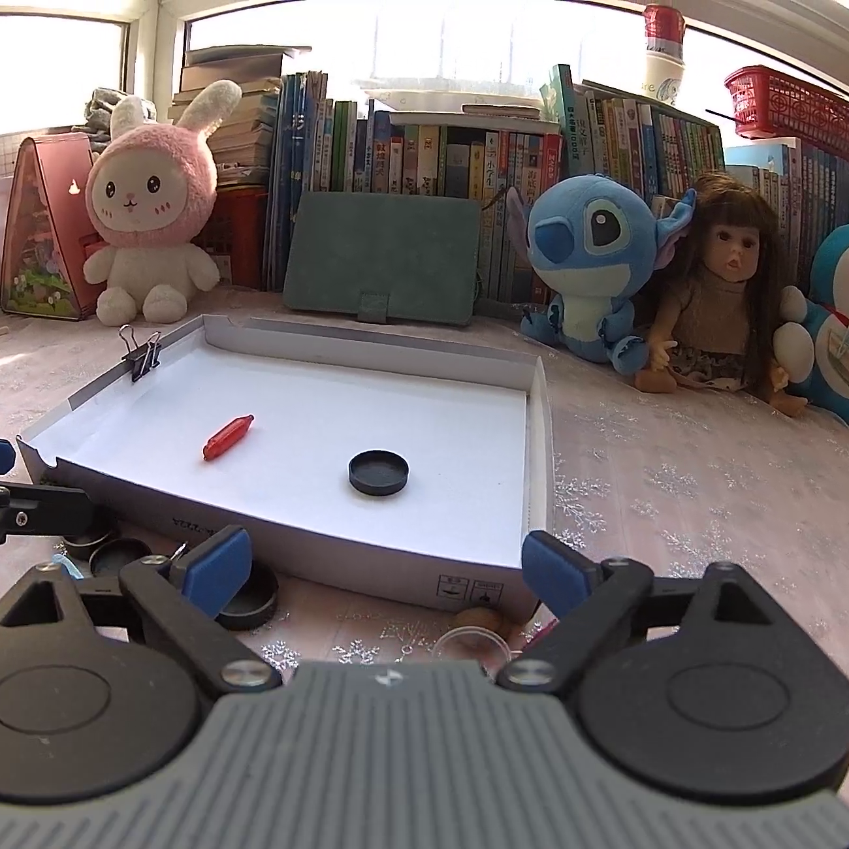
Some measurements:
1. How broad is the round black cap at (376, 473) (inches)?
Roughly 1.3 in.
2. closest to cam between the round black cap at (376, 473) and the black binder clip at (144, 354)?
The round black cap is closer.
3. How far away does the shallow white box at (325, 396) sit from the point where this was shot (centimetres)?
36.6 cm or so.
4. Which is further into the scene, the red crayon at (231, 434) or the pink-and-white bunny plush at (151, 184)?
The farther one is the pink-and-white bunny plush.
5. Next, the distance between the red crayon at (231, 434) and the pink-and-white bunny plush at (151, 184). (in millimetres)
About 341 mm apart.
